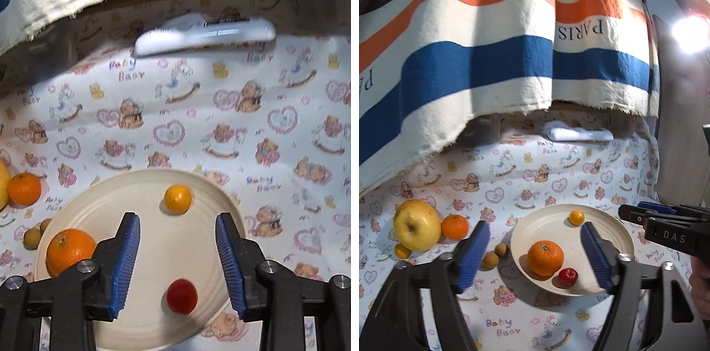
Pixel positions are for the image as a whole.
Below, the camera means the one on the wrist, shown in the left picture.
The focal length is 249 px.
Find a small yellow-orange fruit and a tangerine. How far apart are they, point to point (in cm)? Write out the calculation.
Small yellow-orange fruit: pixel (177, 200), depth ~ 23.5 cm
Tangerine: pixel (24, 188), depth ~ 28.7 cm
Offset across the image ~ 20.6 cm
Depth offset = 28.7 - 23.5 = 5.2 cm
Distance = sqrt(offset across the image**2 + depth offset**2) = sqrt(20.6**2 + 5.2**2) = 21.2 cm
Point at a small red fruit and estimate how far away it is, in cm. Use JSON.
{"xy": [182, 296], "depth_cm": 15.7}
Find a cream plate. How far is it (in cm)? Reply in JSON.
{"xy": [138, 190], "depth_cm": 27.3}
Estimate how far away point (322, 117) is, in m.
0.24
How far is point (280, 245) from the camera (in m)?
0.20
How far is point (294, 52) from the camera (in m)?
0.22
